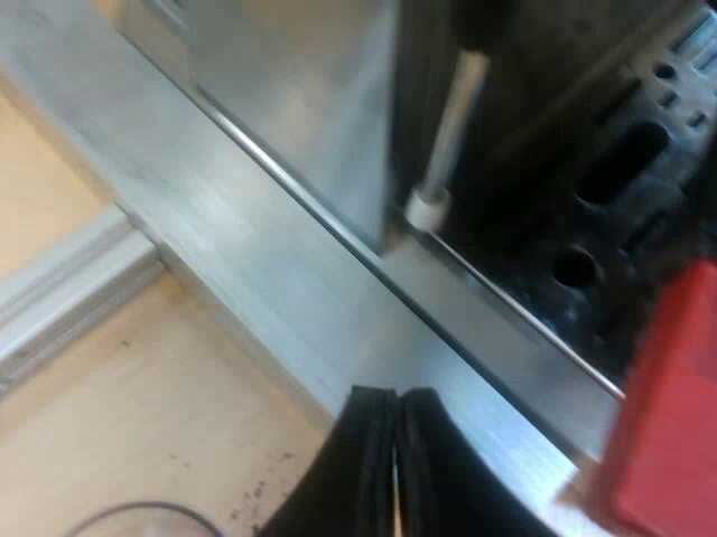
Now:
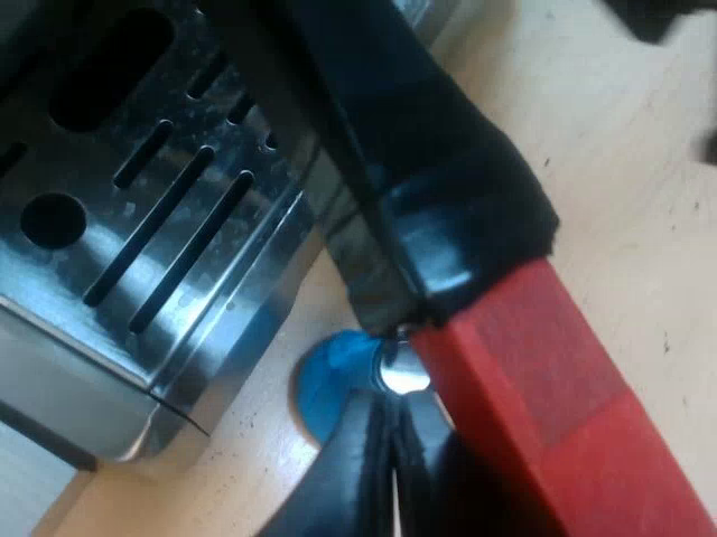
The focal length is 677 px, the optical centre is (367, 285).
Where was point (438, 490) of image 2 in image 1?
on the gripper
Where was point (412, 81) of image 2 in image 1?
out of view
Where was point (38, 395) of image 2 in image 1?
[556, 400]
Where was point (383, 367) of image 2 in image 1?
out of view
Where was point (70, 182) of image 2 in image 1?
[588, 243]
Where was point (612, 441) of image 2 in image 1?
out of view
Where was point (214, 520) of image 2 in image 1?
out of view
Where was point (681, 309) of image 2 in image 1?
out of view
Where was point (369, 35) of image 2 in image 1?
out of view
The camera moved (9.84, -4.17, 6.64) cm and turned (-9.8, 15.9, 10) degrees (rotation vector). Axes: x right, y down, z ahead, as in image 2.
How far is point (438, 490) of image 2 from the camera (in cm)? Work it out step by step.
Match in image 1: it moves with the camera, so can't triangulate
Depth ≈ 8.3 cm
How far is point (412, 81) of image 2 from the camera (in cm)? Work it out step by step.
Match in image 1: out of view, so can't triangulate
Depth ≈ 12.4 cm
